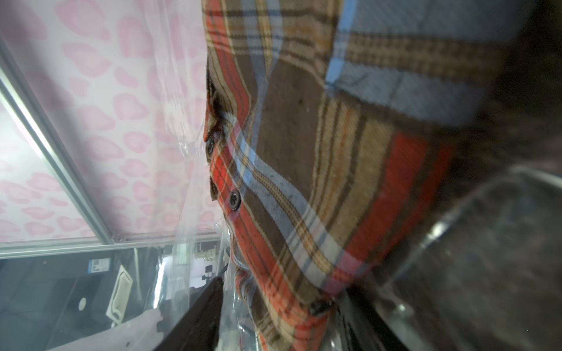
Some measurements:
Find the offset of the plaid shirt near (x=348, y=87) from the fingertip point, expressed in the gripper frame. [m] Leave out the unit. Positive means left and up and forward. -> (-0.018, +0.084, -0.006)
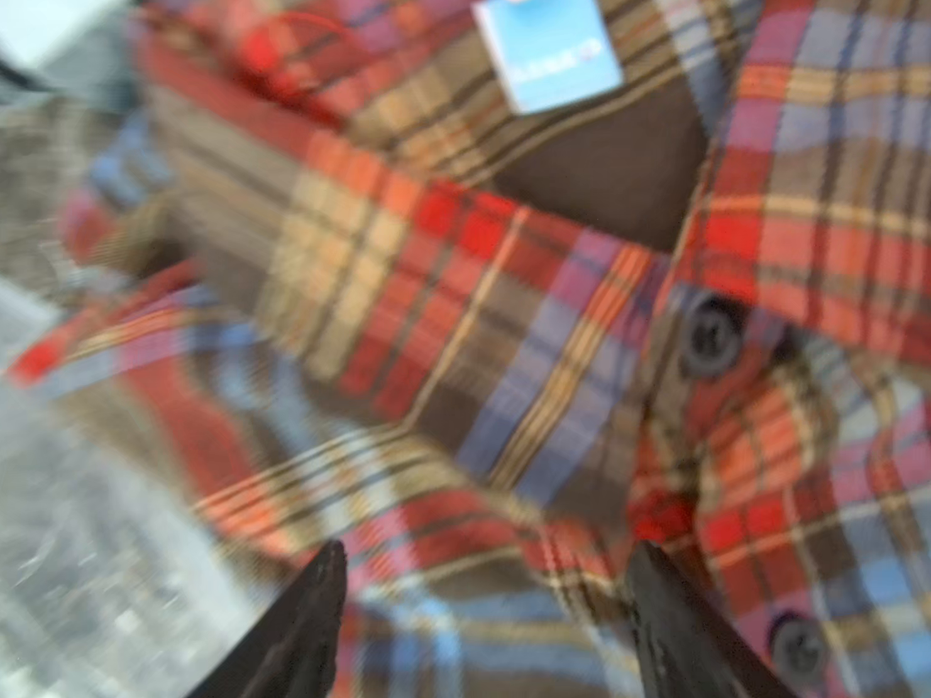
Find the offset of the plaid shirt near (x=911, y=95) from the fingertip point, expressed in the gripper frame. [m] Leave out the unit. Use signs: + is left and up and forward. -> (-0.071, +0.089, +0.018)
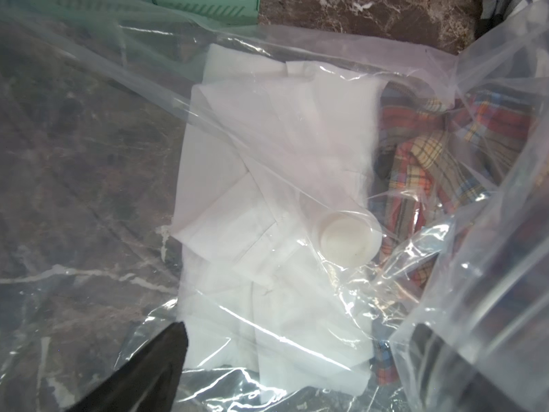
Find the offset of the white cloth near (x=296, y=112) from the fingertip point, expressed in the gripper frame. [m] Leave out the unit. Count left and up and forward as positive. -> (+0.003, +0.061, +0.177)
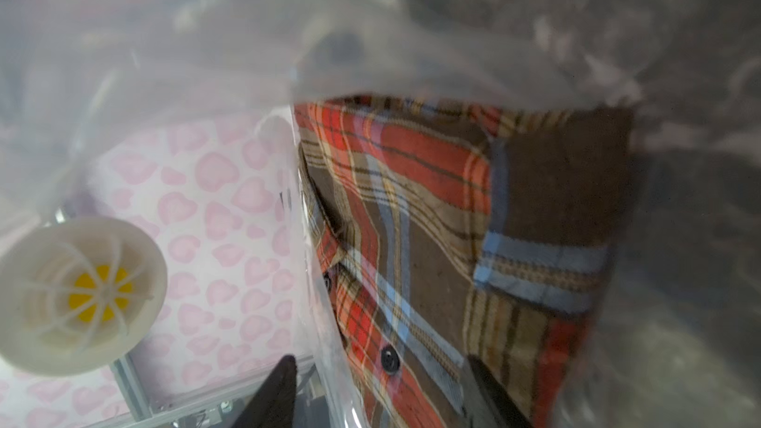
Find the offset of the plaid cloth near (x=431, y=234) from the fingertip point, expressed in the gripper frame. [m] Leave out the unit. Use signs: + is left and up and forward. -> (-0.022, +0.015, +0.050)
